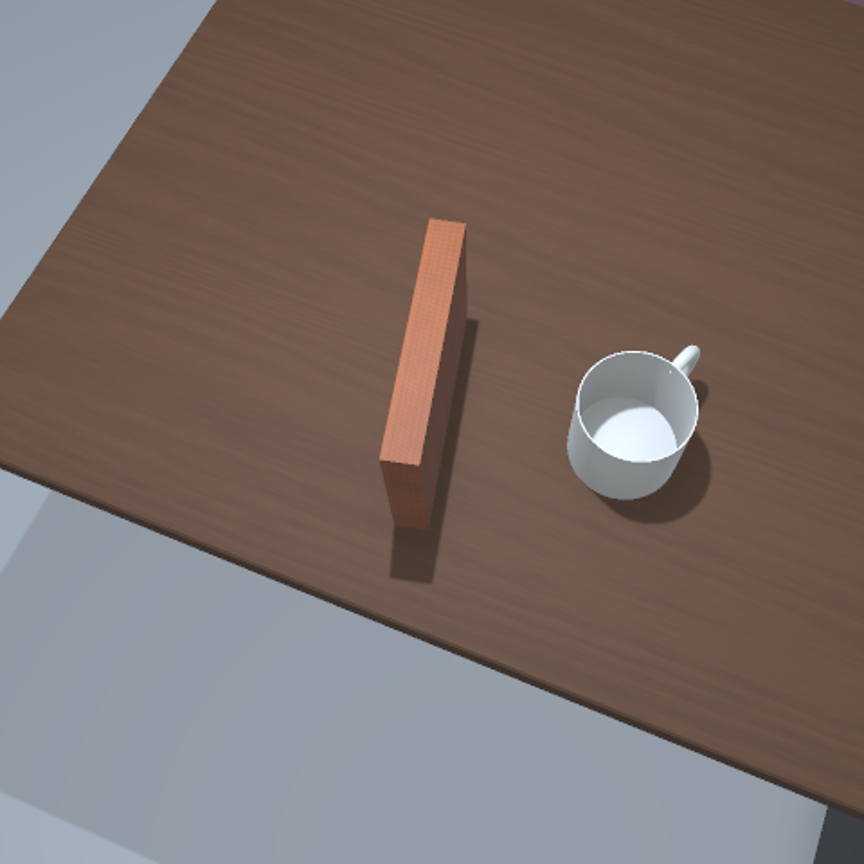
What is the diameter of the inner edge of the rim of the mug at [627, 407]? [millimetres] Roughly 83mm.
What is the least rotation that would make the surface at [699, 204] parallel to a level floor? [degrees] Roughly 0 deg.
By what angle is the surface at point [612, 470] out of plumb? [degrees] Roughly 0 deg.
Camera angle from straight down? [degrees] Roughly 23 deg.
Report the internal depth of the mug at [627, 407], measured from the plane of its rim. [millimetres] Roughly 77mm.
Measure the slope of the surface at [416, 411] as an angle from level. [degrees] Roughly 0 deg.
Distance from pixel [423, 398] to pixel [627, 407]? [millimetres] Roughly 209mm.
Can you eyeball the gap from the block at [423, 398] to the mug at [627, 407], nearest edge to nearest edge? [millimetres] Roughly 94mm.
